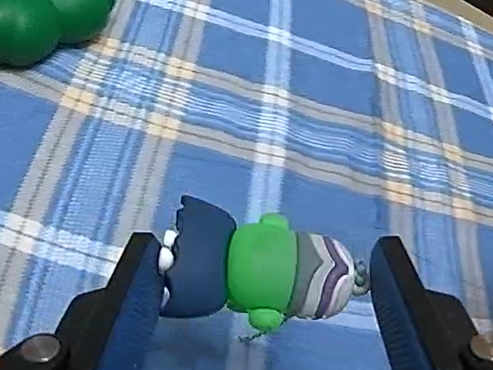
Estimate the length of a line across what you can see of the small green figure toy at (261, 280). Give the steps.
Physical span ~ 2.7 cm
Opposite edges: (252, 326), (275, 214)
Span in pixels = sqrt((275 - 252)**2 + (326 - 214)**2) = 114 px
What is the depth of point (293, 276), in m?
0.12
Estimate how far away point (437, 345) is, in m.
0.08
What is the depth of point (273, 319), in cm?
11.4
